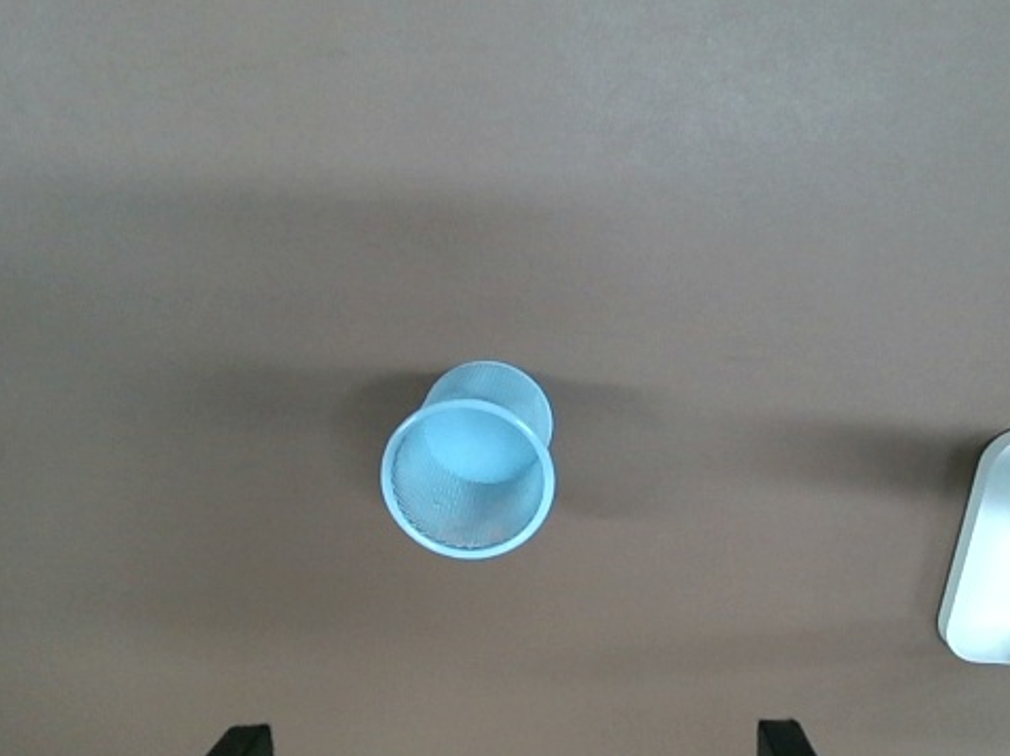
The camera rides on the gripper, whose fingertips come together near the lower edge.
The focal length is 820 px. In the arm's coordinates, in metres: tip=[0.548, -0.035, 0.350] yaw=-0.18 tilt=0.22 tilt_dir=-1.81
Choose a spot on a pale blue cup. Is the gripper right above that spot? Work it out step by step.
Pale blue cup: at (468, 476)
Where the gripper would land: (554, 343)
Error right in the picture ≈ -0.056 m
Error up in the picture ≈ -0.083 m
Picture right, in the arm's axes = (cos(yaw), sin(yaw)) = (cos(-0.18), sin(-0.18)) = (0.984, -0.179)
Picture up, in the arm's axes = (-sin(yaw), cos(yaw)) = (0.179, 0.984)
Move = error right × picture right + error up × picture up = -0.056 × (0.984, -0.179) + (-0.083) × (0.179, 0.984) = (-0.070, -0.072) m
Target = tip + move = (0.548, -0.035) + (-0.070, -0.072) = (0.478, -0.107) m
Distance to move = √((-0.070)² + (-0.072)²) = 0.100 m
Lined up (within 0.02 m)? 0.100 ≥ 0.02, so no
